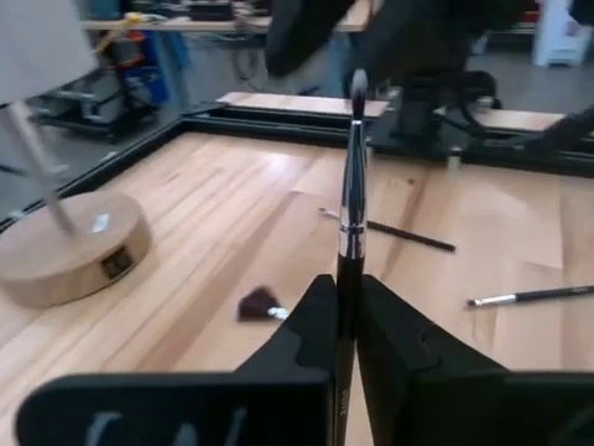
### Which is nearer in depth, the surface at (574,117) or the surface at (87,425)?
Looks like the surface at (87,425).

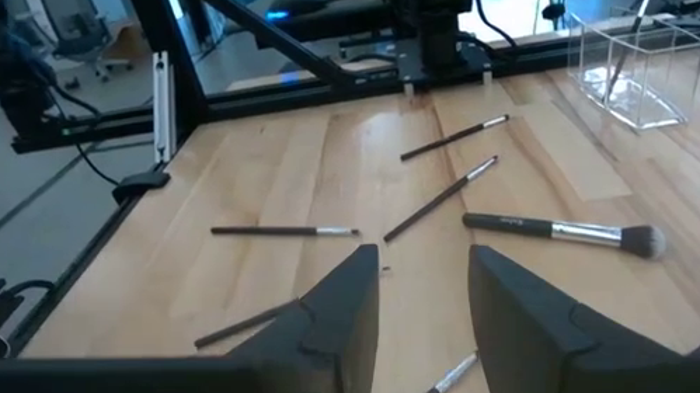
### Which is nearer in depth, the surface at (556,350) or the surface at (111,272)?
Looks like the surface at (556,350).

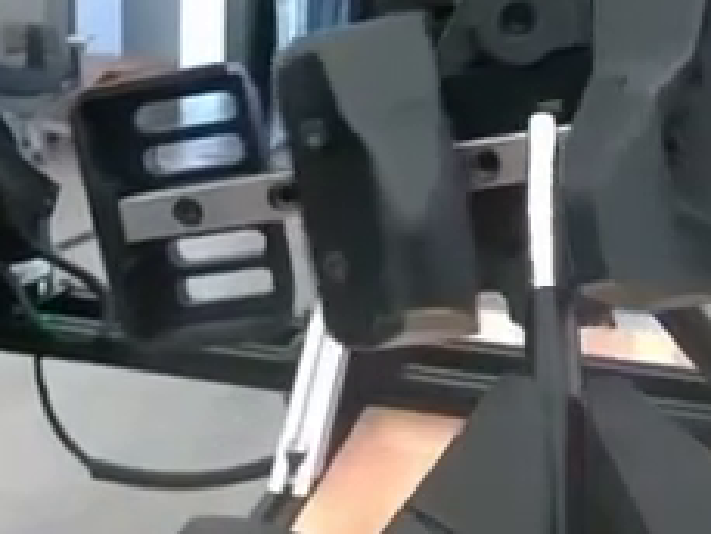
### Which is nearer in depth, the thin dark brush at (551,315) or the surface at (20,464)?
Looks like the thin dark brush at (551,315).

